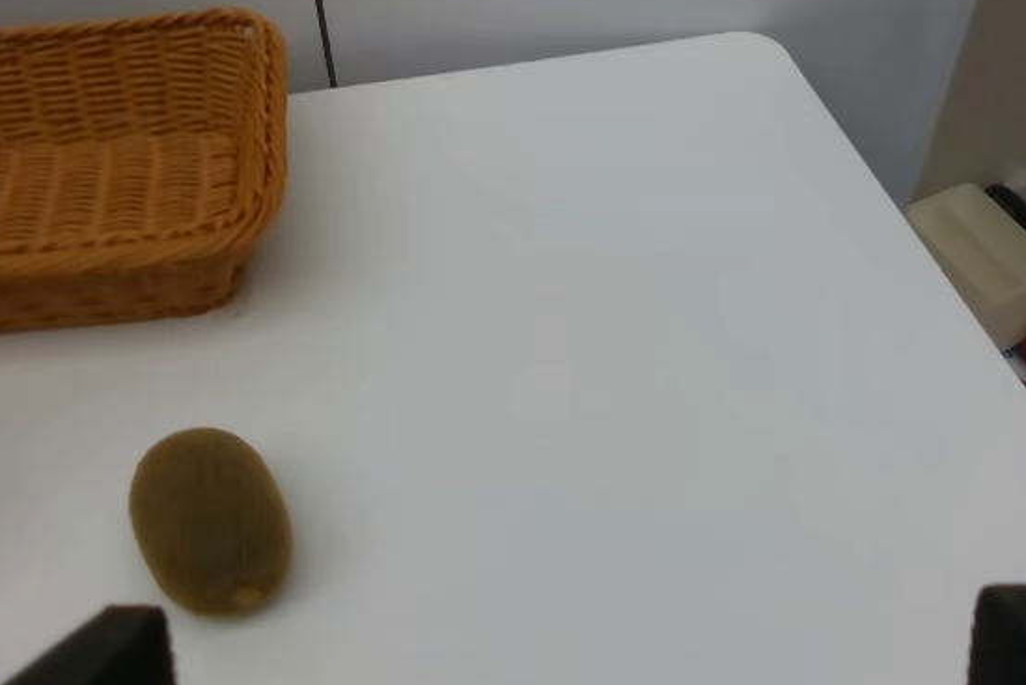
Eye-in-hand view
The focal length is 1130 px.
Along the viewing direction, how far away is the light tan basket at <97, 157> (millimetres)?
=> ~584 mm
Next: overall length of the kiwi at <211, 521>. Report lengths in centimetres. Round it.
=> ~7 cm
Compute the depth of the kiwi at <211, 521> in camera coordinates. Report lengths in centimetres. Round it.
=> ~39 cm
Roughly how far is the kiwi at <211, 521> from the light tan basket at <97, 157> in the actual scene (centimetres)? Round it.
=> ~27 cm
